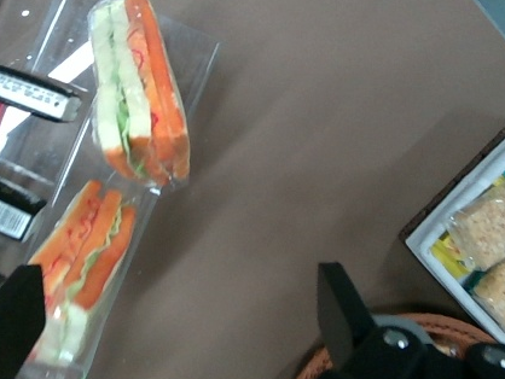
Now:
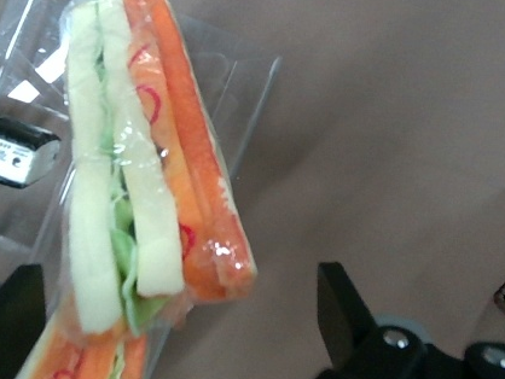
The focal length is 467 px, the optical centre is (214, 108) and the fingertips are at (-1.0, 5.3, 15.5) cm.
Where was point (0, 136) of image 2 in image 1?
[47, 89]
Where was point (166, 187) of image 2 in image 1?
[145, 96]
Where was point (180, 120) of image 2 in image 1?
[154, 66]
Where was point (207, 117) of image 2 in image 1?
[169, 66]
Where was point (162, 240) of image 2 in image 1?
[143, 115]
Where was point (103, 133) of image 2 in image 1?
[112, 72]
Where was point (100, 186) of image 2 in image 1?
[111, 95]
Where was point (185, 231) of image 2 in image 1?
[153, 115]
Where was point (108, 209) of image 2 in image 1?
[115, 104]
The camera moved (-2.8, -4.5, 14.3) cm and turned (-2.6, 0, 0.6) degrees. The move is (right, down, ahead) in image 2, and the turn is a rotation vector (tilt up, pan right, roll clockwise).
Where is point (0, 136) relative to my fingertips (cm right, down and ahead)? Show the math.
Same point in image 1: (47, 89)
Lens distortion: small
Corrected for the turn = (47, 89) rotated by (2.6, 0, -0.6) degrees = (46, 69)
Disparity in y = 69 - 136 = -67 px
Pixels from centre = 69 - 108 = -39 px
Depth = (focal length * move down - pixels from centre * move ahead) / disparity = (467 * (-4.5) - (-39) * 14.3) / (-67) = (-2101.5 - (-557.7)) / (-67) = -1543.8 / (-67) = 23.0 cm
Right of the camera = (x - centre x) * depth / focal length = (0 - 214) * 23.0 / 467 = -10.5 cm
Down from the camera = (y - centre y) * depth / focal length = (136 - 108) * 23.0 / 467 = 1.4 cm
Offset = (right, down, depth) - fingertips = (-10.5, 1.4, 23.0) - (-1.0, 5.3, 15.5) = (-9.5, -3.9, 7.5) cm
Is that point where the fingertips would close? no
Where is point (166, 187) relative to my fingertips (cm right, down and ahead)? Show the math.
Same point in image 1: (145, 96)
Lens distortion: small
Corrected for the turn = (145, 96) rotated by (2.6, 0, -0.6) degrees = (145, 75)
Disparity in y = 75 - 187 = -112 px
Pixels from centre = 75 - 108 = -33 px
Depth = (focal length * move down - pixels from centre * move ahead) / disparity = (467 * (-4.5) - (-33) * 14.3) / (-112) = (-2101.5 - (-471.9)) / (-112) = -1629.6 / (-112) = 14.5 cm
Right of the camera = (x - centre x) * depth / focal length = (166 - 214) * 14.5 / 467 = -1.5 cm
Down from the camera = (y - centre y) * depth / focal length = (187 - 108) * 14.5 / 467 = 2.5 cm
Offset = (right, down, depth) - fingertips = (-1.5, 2.5, 14.5) - (-1.0, 5.3, 15.5) = (-0.5, -2.8, -1.0) cm
Is that point where the fingertips would close? no
